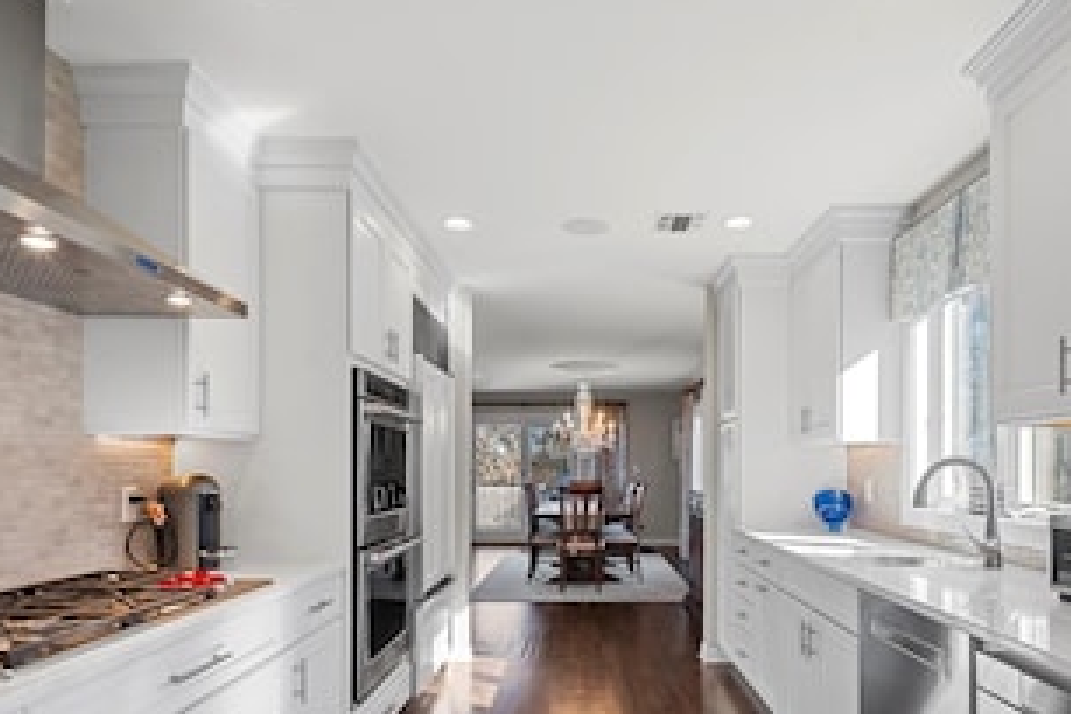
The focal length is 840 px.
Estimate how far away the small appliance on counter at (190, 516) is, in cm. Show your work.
Edge pixels: (189, 473), (189, 571)
Physical size ≈ 32.4 cm
Apparent size = 571 - 473 = 98 px
Depth = focal length · physical size / apparent size = 840 · 32.4 / 98 = 277.7 cm
